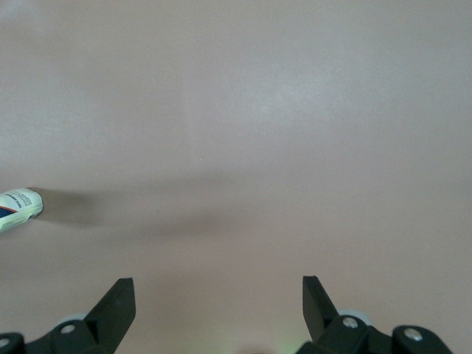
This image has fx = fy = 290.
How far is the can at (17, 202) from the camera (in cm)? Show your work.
Actual size ≈ 7.2 cm
Edge pixels: (13, 189), (23, 222)
Size in pixels = √((23 − 13)² + (222 − 189)²) = 34 px
Distance from the camera = focal length × actual size ÷ size in pixels = 290 × 7.2 ÷ 34 = 61.4 cm
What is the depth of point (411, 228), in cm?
64.1
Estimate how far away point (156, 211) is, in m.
0.642
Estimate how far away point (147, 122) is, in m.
0.611
